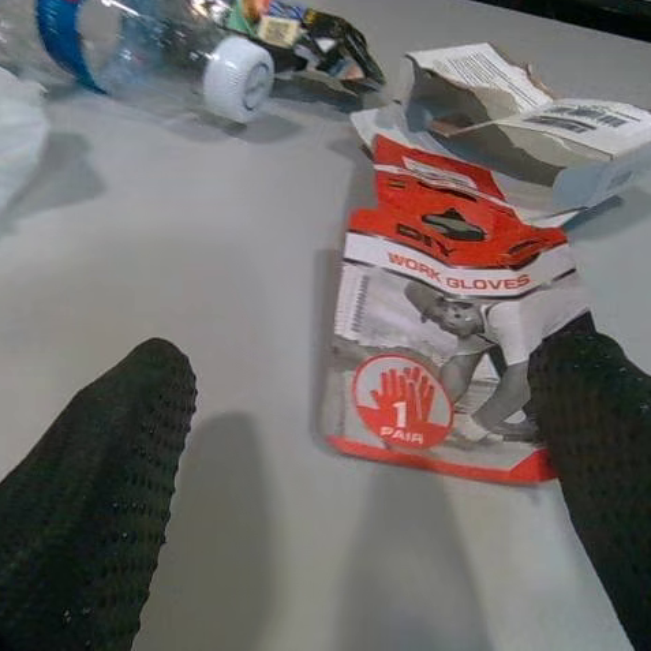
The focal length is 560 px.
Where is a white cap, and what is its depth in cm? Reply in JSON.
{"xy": [238, 77], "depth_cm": 20.5}
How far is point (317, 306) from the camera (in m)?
0.152
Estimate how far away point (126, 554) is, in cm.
6.7
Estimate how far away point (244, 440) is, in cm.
11.8
